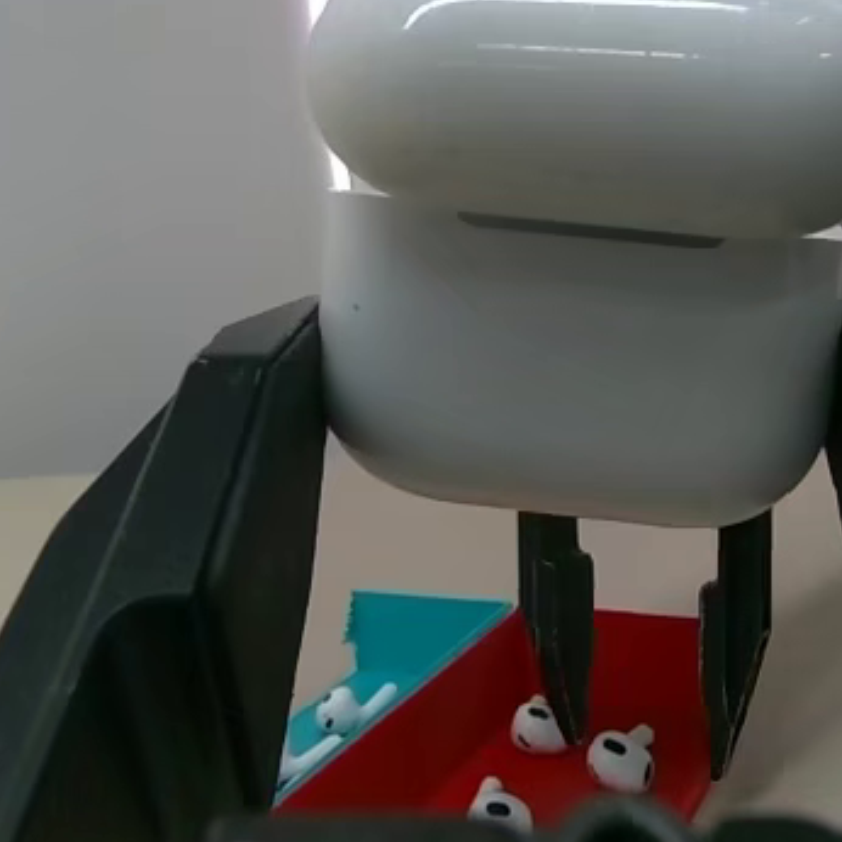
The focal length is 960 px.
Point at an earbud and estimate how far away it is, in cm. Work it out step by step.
Position in the image: (619, 762)
Edges: (587, 759), (650, 759)
Apparent size = 650 - 587 = 63 px
True size ≈ 1.7 cm
Distance from the camera = focal length * true size / apparent size = 960 * 1.7 / 63 = 25.9 cm
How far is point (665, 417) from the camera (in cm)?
8.8
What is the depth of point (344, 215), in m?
0.089
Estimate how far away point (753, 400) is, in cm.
8.7
